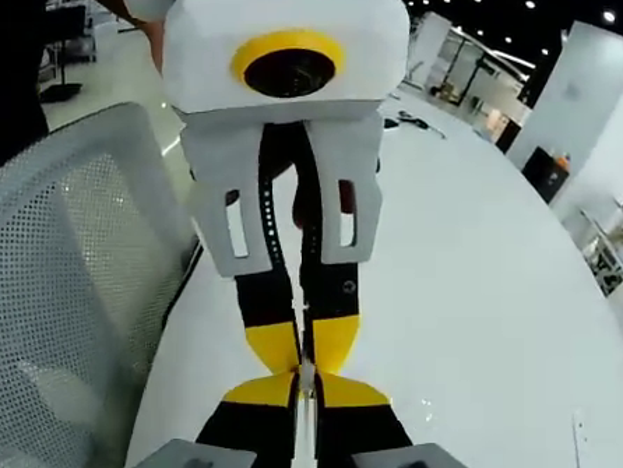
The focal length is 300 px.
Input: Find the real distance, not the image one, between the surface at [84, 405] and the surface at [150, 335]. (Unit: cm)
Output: 9.2 cm
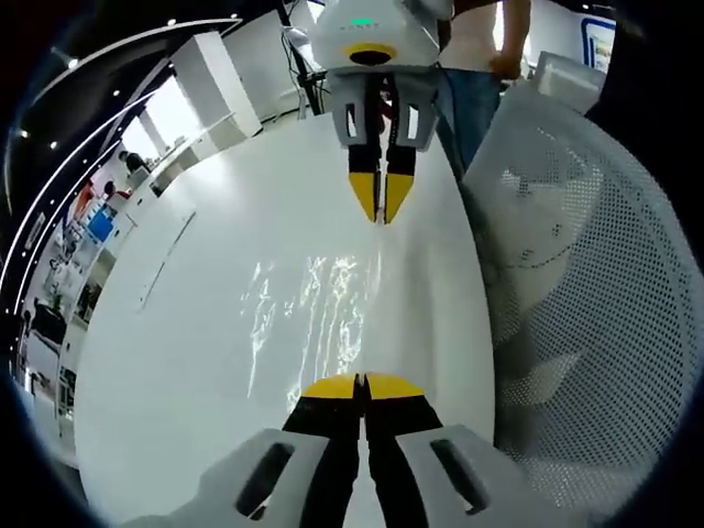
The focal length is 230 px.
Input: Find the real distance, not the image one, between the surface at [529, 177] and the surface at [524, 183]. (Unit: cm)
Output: 0.9 cm
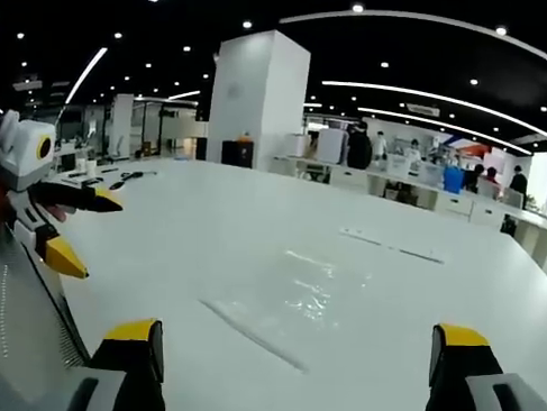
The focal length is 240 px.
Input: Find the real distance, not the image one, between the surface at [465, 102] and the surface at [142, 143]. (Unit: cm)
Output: 748.3 cm
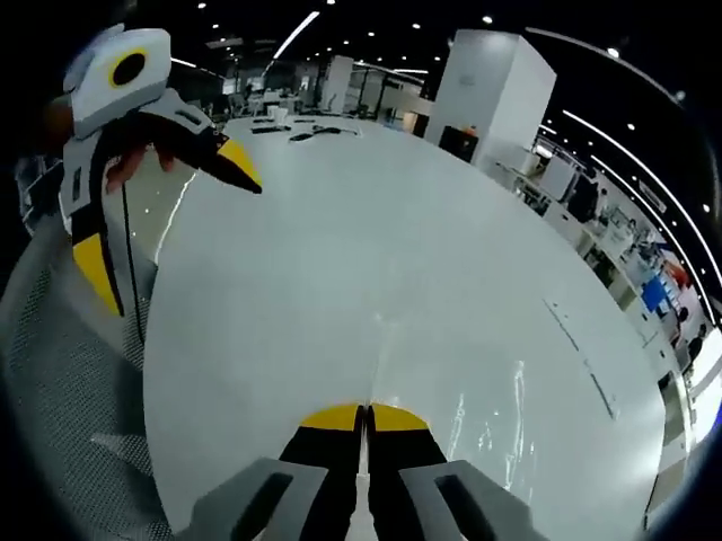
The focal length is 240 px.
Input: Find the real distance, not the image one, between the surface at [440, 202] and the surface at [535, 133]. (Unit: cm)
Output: 275.0 cm
